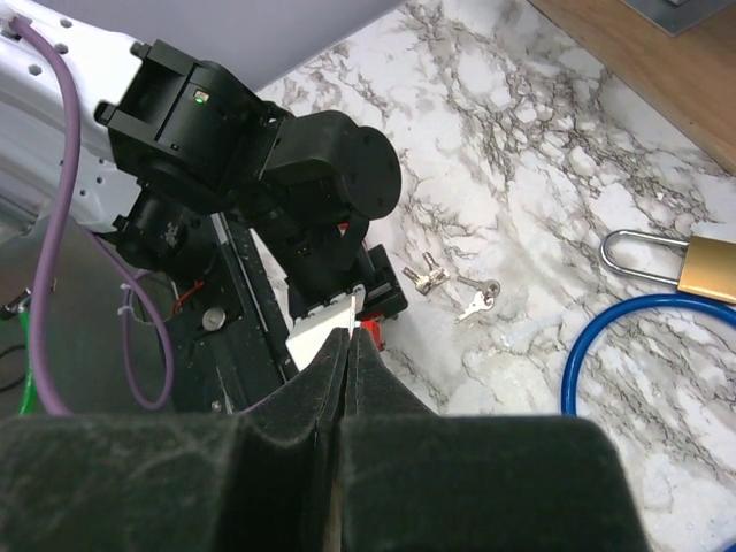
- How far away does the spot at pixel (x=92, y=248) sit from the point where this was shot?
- 63.9 centimetres
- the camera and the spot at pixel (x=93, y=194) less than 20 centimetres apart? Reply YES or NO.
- NO
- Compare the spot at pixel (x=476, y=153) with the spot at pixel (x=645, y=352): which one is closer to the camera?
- the spot at pixel (x=645, y=352)
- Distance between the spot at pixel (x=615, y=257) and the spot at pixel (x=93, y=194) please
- 48.5 centimetres
